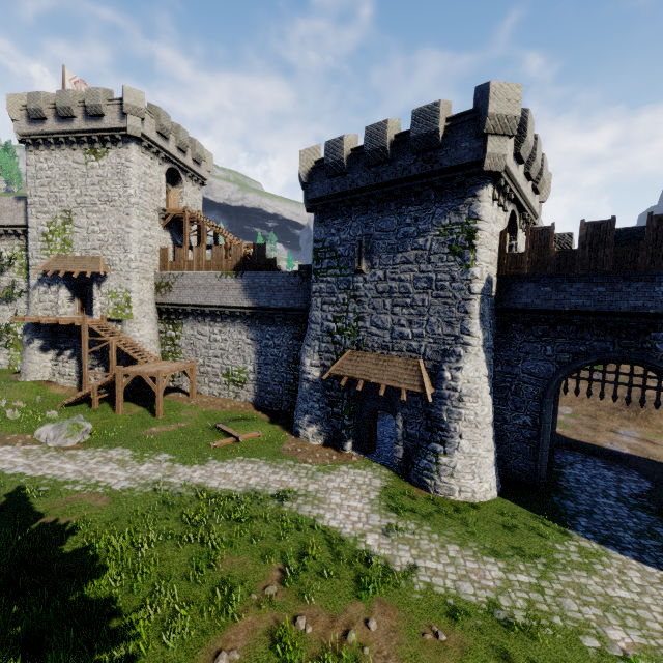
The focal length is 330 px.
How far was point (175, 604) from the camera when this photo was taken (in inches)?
342

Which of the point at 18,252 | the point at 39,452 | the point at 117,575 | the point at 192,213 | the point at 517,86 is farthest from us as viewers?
the point at 18,252

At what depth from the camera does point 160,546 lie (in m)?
11.0

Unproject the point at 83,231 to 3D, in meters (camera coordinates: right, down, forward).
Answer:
(-19.79, -7.97, 26.44)

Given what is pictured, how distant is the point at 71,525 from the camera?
11859mm

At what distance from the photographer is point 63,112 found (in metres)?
25.0

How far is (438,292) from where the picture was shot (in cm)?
1527

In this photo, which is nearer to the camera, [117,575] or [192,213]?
[117,575]

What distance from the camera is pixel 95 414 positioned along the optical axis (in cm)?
2241

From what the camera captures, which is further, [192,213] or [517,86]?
[192,213]

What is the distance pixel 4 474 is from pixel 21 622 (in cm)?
986

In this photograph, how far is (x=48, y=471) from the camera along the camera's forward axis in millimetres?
15422

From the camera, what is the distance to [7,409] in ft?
72.7

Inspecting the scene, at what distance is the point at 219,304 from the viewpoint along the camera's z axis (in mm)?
25562

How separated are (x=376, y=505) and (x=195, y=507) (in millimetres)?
7345

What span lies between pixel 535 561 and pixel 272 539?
8.83m

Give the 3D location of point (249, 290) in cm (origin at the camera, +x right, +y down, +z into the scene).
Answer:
(-606, -301, 2439)

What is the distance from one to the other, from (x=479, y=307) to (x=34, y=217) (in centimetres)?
3416

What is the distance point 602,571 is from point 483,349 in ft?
27.1

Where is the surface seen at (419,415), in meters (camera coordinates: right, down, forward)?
(4.25, 4.09, 16.08)

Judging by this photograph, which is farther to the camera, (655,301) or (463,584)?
(655,301)

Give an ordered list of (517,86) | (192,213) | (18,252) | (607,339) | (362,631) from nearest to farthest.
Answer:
1. (362,631)
2. (517,86)
3. (607,339)
4. (192,213)
5. (18,252)

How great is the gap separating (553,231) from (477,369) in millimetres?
6905
